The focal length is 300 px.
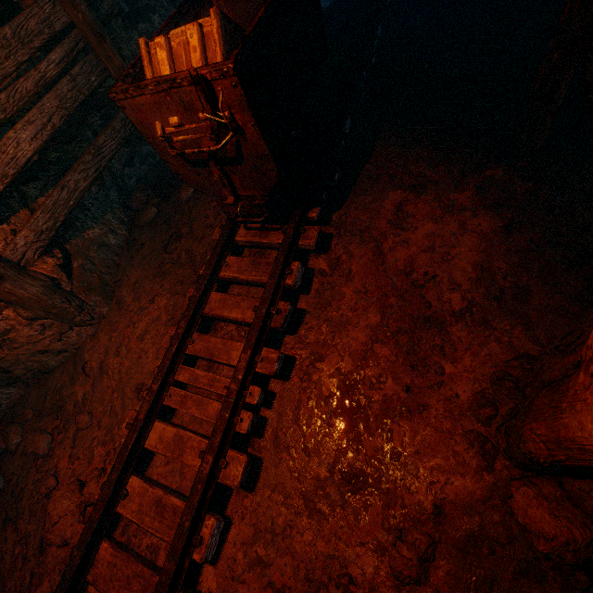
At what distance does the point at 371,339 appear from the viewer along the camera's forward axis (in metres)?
2.37

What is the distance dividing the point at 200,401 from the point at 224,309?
0.79m

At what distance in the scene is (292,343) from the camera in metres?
2.61

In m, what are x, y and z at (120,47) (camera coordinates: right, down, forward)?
(-2.37, -3.36, 4.01)

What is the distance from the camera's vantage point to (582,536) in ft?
4.38

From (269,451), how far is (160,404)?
38.0 inches

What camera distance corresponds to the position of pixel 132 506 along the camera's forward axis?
7.00 feet

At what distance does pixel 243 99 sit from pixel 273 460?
2.42 m

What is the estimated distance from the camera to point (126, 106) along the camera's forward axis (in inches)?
79.2

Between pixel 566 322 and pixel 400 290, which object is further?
pixel 400 290

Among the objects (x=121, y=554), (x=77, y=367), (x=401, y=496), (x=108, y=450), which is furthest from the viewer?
(x=77, y=367)

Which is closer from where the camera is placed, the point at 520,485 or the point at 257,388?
the point at 520,485

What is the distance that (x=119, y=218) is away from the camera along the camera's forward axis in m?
4.20

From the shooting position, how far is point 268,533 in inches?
78.7

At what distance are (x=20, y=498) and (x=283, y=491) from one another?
2.47 metres

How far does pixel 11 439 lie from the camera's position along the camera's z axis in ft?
9.80

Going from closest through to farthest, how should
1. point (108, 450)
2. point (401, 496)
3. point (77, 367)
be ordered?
point (401, 496), point (108, 450), point (77, 367)

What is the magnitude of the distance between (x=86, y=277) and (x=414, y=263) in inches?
140

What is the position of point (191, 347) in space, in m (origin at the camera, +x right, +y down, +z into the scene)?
(-0.92, 0.45, 2.60)

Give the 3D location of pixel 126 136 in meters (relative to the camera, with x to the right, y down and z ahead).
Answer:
(-2.14, -2.02, 3.74)

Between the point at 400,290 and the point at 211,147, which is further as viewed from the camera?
the point at 400,290

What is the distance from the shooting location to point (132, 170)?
182 inches

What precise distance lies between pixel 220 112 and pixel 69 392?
316 centimetres
